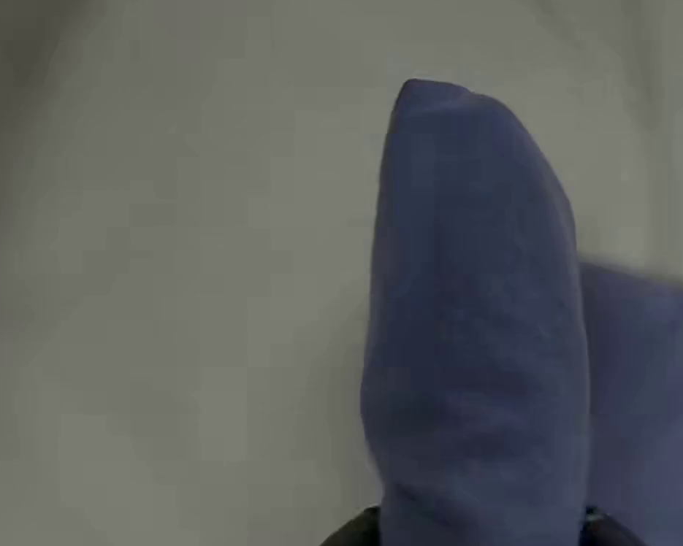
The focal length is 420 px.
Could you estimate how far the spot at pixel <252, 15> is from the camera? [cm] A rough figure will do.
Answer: 19 centimetres
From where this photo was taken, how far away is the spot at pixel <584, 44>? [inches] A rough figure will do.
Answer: 9 inches
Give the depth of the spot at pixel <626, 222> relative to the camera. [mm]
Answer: 177 millimetres
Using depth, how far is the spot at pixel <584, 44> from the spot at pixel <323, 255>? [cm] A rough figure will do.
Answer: 22 centimetres
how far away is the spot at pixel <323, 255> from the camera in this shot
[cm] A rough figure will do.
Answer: 16 centimetres
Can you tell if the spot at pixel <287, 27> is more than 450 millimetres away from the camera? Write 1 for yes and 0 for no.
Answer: 0
